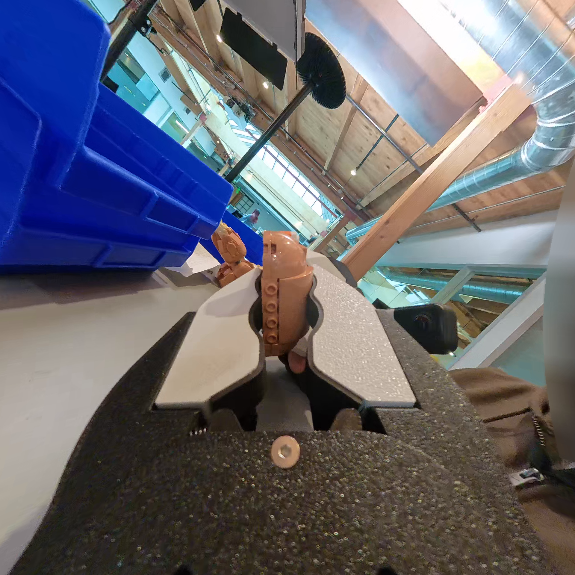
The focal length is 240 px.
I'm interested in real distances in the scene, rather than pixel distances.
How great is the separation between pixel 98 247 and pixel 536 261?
3.045 metres

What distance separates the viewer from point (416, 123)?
6.035 ft

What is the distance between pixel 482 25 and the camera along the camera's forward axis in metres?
1.318

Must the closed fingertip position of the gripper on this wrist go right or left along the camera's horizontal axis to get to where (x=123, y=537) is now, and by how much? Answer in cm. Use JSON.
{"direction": "left", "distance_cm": 2.6}

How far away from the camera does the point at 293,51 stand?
0.614m

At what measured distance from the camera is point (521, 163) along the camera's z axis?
1.744 metres

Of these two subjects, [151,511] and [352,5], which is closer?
[151,511]

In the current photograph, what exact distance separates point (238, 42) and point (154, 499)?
965 mm

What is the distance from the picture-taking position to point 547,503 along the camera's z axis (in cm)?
17.8

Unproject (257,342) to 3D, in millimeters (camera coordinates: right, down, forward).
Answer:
(-10, 18, 80)

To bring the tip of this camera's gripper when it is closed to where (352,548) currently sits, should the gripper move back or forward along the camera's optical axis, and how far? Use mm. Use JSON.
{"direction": "back", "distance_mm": 106}

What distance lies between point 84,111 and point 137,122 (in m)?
0.256

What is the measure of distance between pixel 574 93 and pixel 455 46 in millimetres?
823

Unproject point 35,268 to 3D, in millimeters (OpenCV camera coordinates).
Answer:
(-174, -13, 167)

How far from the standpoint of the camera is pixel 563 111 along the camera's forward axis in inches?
53.05

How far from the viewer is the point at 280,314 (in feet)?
0.355

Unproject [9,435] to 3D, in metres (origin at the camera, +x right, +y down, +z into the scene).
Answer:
(-0.115, 0.062, 0.100)

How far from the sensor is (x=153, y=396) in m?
0.064

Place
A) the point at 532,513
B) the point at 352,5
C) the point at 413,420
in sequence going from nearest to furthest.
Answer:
the point at 413,420, the point at 532,513, the point at 352,5

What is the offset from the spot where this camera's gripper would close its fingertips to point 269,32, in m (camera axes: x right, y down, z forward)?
(-0.044, -0.643, 0.472)

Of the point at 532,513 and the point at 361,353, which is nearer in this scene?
the point at 361,353

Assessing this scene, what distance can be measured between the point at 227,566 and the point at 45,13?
0.205 meters

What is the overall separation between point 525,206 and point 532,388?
358.4 cm

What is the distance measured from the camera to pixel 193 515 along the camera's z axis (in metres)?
0.042

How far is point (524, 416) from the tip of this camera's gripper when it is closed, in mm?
324

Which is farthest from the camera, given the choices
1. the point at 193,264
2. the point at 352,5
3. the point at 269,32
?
the point at 352,5

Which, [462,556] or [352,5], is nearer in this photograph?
[462,556]
